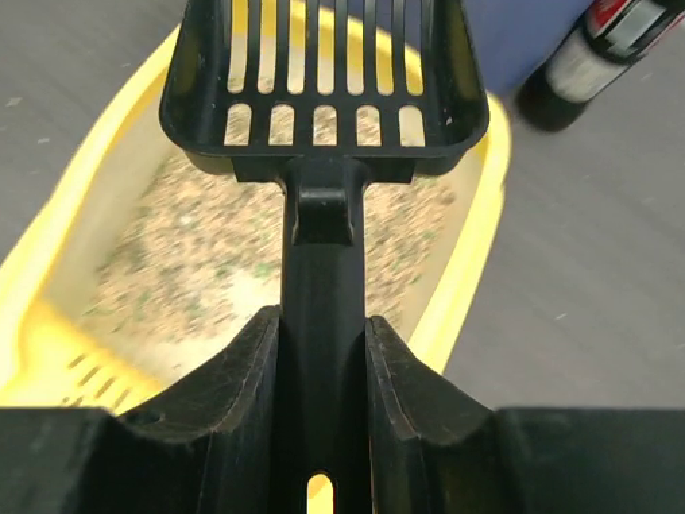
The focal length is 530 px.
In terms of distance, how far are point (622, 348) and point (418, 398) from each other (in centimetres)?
46.4

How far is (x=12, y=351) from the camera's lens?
0.305 m

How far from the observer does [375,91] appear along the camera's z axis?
7.34 inches

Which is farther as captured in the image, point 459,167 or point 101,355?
point 459,167

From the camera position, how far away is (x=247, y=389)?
0.091 meters

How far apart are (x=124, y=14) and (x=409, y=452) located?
552 millimetres

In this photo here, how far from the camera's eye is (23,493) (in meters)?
0.032

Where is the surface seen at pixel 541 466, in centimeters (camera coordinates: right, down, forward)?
(1.3, 1.4, 3.4)

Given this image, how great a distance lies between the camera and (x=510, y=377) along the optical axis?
0.454 m

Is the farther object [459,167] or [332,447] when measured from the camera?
[459,167]

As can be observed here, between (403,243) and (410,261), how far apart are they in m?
0.016

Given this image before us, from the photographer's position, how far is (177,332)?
16.35 inches

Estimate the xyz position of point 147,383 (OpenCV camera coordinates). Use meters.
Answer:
(-0.125, 0.081, 0.334)

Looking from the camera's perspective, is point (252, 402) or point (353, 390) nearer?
point (252, 402)

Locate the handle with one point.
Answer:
[324,277]

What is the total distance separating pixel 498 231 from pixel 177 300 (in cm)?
29.3

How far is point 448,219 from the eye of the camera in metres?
0.461

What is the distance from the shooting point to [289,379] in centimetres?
12.4
